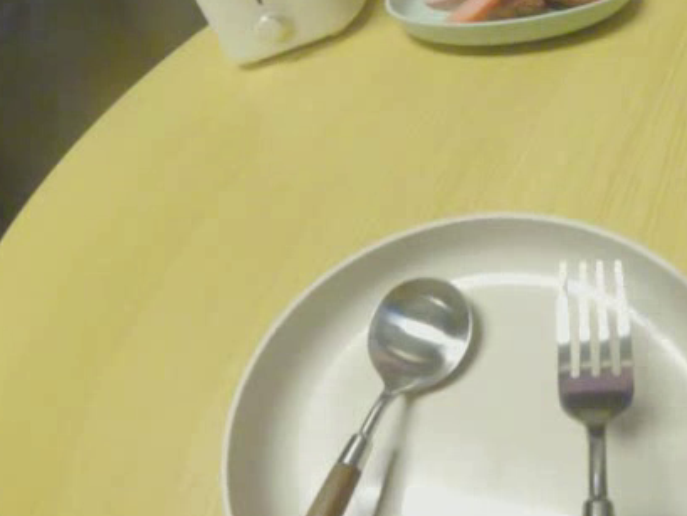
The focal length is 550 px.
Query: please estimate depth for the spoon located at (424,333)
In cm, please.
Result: 23.5 cm
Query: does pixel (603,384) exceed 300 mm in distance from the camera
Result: No
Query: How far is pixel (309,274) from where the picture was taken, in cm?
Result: 31.1 cm
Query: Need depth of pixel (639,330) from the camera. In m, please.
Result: 0.199 m
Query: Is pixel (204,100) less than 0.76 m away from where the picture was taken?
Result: Yes
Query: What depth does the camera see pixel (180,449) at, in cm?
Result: 28.0 cm
